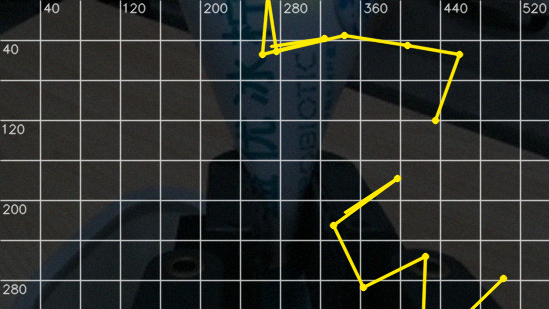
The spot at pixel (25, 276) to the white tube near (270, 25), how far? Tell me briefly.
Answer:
Around 24.6 centimeters, point to point.
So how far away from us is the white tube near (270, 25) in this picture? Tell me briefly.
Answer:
Approximately 7.7 centimeters.
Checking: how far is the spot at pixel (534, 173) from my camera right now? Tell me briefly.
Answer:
Somewhere near 34.9 centimeters.
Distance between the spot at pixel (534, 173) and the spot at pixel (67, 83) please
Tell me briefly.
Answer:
Estimated: 35.6 centimeters.
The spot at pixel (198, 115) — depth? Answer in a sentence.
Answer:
That's 37.1 centimeters.
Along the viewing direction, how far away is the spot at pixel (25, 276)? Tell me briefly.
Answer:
Looks like 26.0 centimeters.
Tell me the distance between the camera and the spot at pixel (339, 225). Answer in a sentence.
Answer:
The depth is 8.0 centimeters.
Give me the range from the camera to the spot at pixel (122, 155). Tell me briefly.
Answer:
Estimated at 33.3 centimeters.
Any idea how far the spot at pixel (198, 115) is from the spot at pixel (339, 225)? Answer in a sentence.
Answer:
The distance is about 30.2 centimeters.
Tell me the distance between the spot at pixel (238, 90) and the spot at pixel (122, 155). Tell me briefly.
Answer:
Close to 27.0 centimeters.
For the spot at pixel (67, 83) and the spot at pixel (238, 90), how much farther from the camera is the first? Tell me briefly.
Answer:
Approximately 30.3 centimeters.
